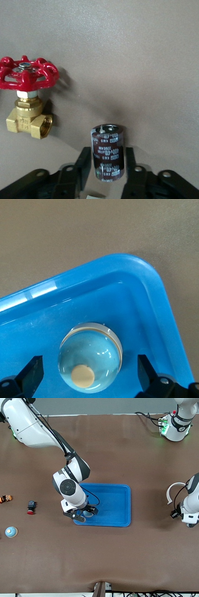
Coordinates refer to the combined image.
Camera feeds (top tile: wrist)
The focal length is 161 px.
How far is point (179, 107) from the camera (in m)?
0.154
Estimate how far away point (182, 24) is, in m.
0.138
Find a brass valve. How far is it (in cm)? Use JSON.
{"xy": [26, 104], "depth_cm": 14.1}
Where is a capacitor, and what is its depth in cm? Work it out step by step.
Position in the image: (107, 141)
Edge pixels: (106, 124), (108, 182)
Apparent size = sqrt((108 - 106)^2 + (182 - 124)^2) = 58 px
Real size: about 5.3 cm
Distance = focal length * real size / apparent size = 161 * 5.3 / 58 = 14.7 cm
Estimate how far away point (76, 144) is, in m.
0.174
